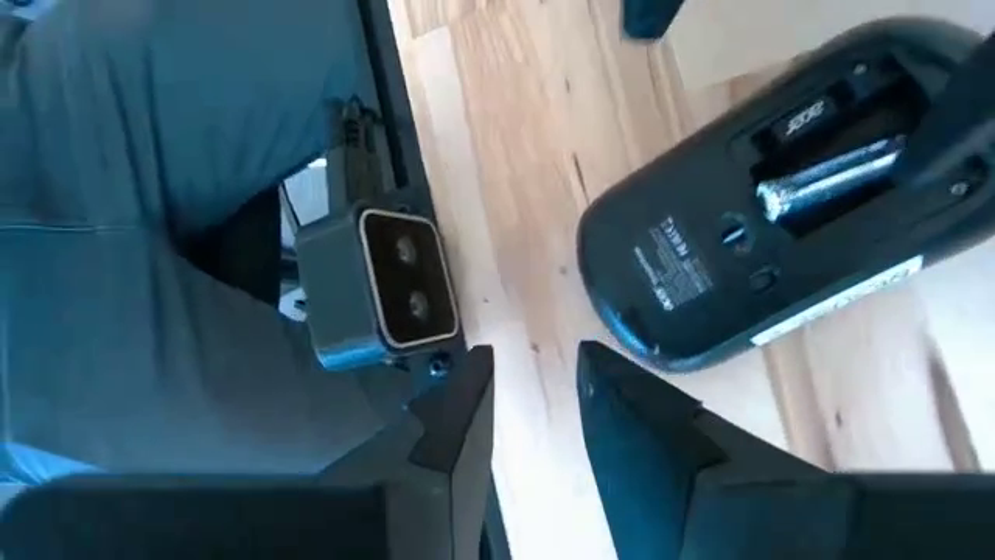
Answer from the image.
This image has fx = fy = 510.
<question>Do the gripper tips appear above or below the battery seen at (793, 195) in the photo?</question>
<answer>below</answer>
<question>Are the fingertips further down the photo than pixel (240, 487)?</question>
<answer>no</answer>
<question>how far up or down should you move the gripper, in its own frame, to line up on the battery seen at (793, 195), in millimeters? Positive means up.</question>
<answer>34</answer>
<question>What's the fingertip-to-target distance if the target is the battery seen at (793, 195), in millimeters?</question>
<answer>70</answer>
